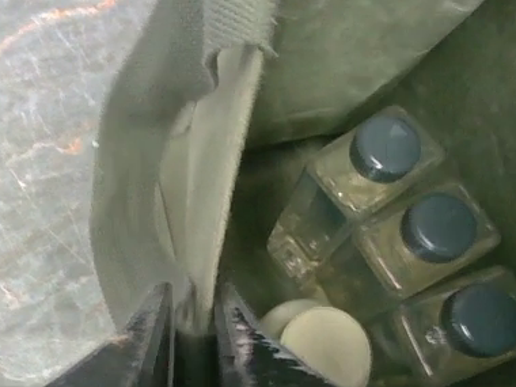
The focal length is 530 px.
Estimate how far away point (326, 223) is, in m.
0.32
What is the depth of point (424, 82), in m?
0.32
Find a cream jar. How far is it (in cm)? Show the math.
Position in the image: (329, 351)
Edge pixels: (282, 304), (370, 373)
Apparent size = sqrt((370 - 282)^2 + (373 - 304)^2) = 112 px
Actual size ≈ 5.8 cm
Depth = focal length * actual size / apparent size = 530 * 5.8 / 112 = 27.4 cm
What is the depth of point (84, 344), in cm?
41.6
